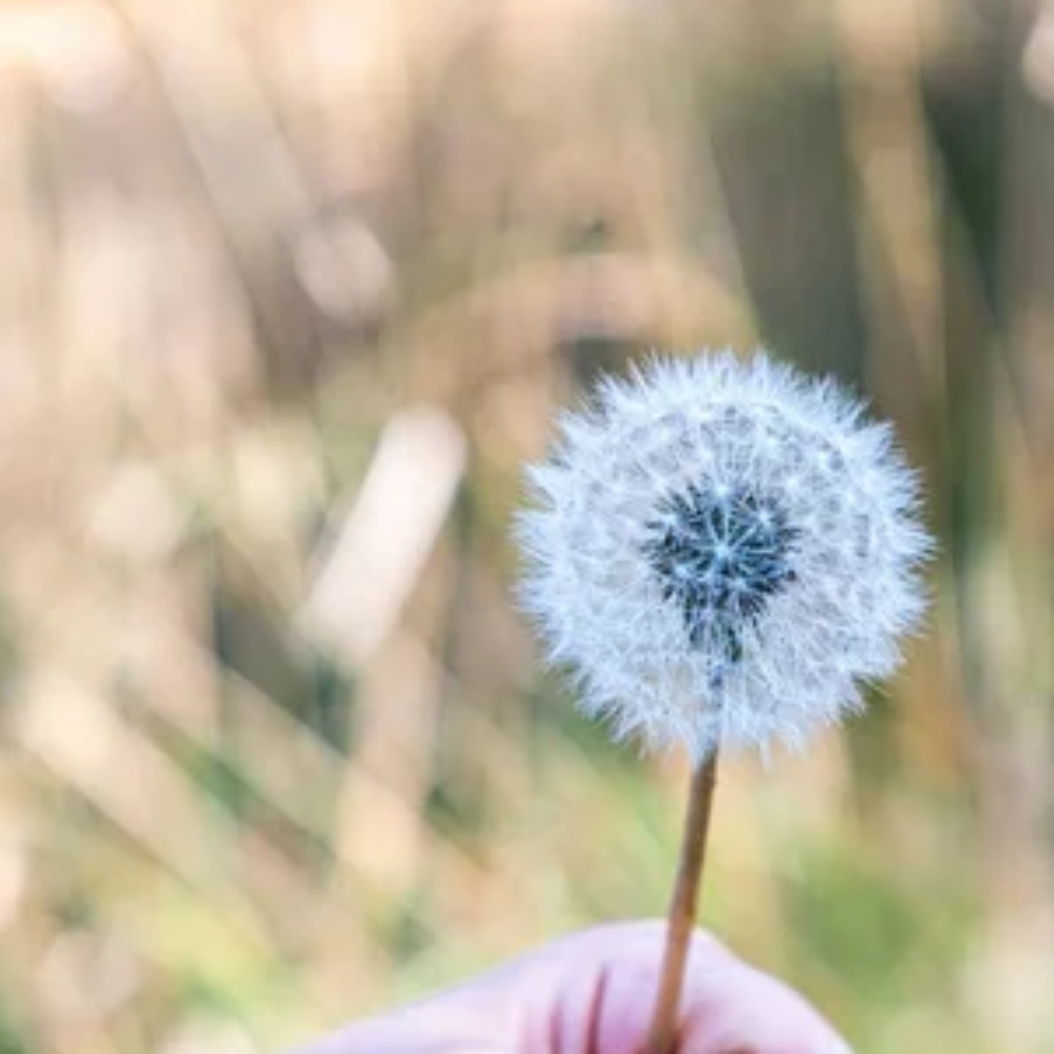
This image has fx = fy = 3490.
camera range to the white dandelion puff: 38.6 centimeters
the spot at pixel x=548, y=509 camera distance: 40.1 centimeters
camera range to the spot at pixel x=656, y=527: 38.9 centimeters
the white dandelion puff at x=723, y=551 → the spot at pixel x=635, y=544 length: 1.1 centimeters
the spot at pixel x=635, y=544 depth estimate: 39.1 centimeters
